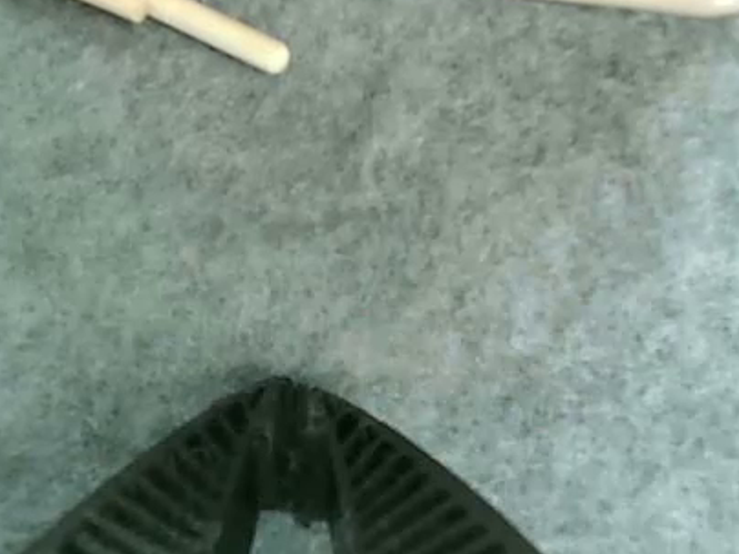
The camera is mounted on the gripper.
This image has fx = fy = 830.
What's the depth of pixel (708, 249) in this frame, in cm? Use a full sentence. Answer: Relative to the camera, pixel (708, 249) sits at a depth of 14.6 cm.
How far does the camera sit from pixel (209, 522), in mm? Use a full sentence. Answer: The camera sees pixel (209, 522) at a depth of 99 mm.
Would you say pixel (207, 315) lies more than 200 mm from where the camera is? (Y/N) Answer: N
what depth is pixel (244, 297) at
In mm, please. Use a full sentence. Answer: In this image, the depth of pixel (244, 297) is roughly 149 mm.
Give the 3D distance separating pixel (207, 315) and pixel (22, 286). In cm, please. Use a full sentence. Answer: The distance separating pixel (207, 315) and pixel (22, 286) is roughly 3.5 cm.
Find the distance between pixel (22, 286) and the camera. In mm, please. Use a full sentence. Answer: The distance between the lens and pixel (22, 286) is 151 mm.
